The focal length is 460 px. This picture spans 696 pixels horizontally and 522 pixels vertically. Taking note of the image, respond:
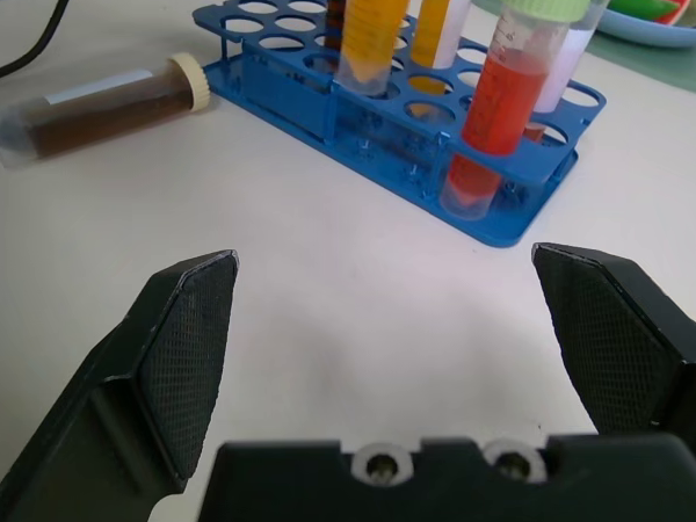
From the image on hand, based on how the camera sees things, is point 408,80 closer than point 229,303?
No

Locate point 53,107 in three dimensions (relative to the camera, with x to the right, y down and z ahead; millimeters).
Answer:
(-150, -78, 233)

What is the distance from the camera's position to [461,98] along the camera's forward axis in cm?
26.3

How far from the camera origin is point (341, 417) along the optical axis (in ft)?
0.554

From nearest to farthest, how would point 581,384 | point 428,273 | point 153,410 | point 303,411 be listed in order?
point 153,410
point 581,384
point 303,411
point 428,273

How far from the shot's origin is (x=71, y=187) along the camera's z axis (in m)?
0.232

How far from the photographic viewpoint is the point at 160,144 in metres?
0.266

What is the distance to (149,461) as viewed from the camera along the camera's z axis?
2.63 inches

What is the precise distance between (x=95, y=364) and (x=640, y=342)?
7.7cm

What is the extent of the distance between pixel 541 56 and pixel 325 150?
0.132 meters

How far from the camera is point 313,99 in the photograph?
0.265 meters

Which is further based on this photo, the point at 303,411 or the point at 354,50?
the point at 354,50

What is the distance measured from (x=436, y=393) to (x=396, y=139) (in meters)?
0.167

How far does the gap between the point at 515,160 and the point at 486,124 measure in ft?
0.076

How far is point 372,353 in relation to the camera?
0.619ft

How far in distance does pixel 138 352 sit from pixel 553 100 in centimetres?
26.1

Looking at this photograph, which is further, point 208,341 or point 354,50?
point 354,50

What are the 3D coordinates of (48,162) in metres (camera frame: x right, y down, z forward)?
(-0.158, -0.052, 0.242)

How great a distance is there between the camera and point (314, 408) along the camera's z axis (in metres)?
0.170

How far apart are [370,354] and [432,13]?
0.204 m

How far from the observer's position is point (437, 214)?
25.2cm

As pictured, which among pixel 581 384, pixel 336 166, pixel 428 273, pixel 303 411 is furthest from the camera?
pixel 336 166

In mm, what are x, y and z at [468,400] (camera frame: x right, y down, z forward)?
(47, 55, 180)
